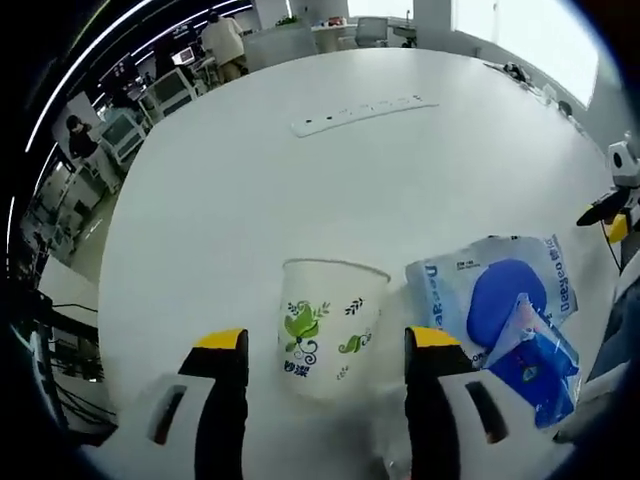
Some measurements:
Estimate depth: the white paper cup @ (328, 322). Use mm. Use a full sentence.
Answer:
The scene depth at the white paper cup @ (328, 322) is 104 mm.
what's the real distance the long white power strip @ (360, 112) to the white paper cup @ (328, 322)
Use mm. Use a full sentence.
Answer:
Measured point to point, the long white power strip @ (360, 112) and the white paper cup @ (328, 322) are 328 mm apart.
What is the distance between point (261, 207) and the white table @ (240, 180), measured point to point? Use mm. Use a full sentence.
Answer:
Point (261, 207) and the white table @ (240, 180) sit about 65 mm from each other.
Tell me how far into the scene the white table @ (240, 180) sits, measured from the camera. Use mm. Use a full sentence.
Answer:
The white table @ (240, 180) has a depth from the camera of 255 mm.
